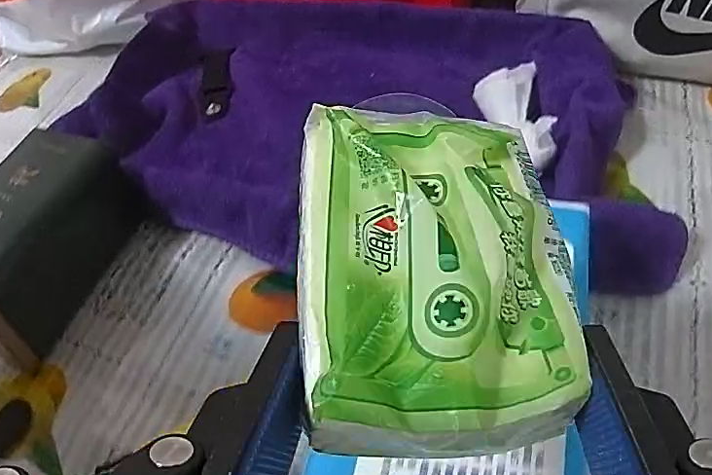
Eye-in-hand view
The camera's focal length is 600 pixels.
the green tissue pack grasp width: 5.1 cm.
